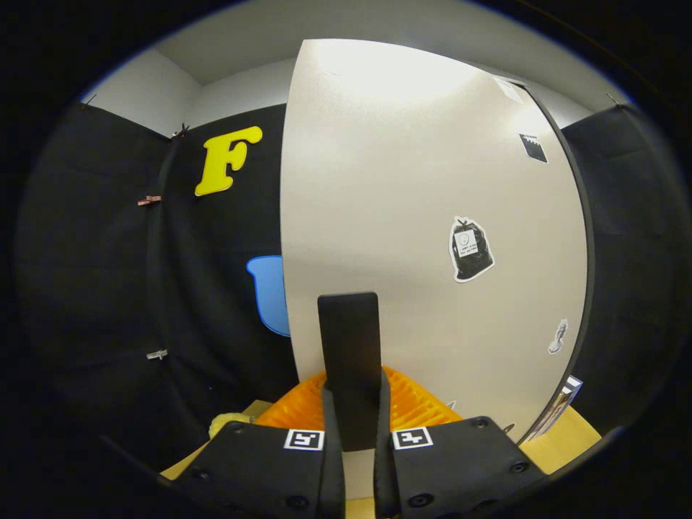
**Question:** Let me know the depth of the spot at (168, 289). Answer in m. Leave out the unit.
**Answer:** 0.673

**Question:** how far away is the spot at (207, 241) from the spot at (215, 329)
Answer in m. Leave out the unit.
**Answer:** 0.340

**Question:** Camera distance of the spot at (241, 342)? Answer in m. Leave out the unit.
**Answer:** 0.682

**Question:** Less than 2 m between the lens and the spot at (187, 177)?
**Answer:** Yes

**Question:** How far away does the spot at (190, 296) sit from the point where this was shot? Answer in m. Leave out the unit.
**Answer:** 0.688

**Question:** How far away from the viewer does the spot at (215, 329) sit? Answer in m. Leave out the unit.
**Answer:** 0.679

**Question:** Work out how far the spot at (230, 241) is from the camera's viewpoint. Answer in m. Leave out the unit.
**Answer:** 0.715

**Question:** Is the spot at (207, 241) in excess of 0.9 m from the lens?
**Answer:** No

